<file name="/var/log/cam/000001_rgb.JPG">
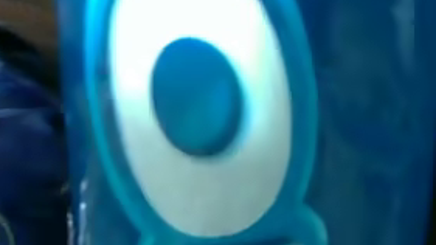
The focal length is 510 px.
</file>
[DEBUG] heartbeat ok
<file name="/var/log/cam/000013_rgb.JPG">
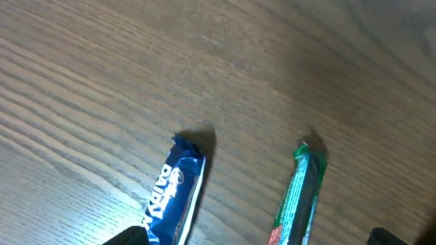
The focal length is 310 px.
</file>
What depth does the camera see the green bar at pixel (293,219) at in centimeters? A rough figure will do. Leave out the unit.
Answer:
23
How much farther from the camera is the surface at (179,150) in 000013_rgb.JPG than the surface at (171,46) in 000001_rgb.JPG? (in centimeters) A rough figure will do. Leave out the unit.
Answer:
20
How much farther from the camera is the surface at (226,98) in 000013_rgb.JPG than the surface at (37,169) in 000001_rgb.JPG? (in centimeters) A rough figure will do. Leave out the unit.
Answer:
20
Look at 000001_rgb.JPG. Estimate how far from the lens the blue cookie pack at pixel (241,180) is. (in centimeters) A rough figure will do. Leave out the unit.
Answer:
5
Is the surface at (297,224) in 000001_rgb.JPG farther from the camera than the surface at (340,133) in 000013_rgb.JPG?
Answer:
no
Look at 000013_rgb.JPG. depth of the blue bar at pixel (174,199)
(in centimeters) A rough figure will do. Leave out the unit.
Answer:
24
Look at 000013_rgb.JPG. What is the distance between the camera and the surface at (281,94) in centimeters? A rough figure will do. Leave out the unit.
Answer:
27
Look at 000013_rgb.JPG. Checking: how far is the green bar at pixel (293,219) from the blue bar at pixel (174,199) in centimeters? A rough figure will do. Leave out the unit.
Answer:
9
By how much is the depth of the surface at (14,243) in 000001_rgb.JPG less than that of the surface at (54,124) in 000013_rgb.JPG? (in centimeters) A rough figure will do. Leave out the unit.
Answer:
21
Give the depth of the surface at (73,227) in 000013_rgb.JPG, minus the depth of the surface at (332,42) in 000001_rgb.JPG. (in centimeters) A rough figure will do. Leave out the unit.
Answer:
22
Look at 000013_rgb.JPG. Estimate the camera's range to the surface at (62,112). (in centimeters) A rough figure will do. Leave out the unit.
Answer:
28
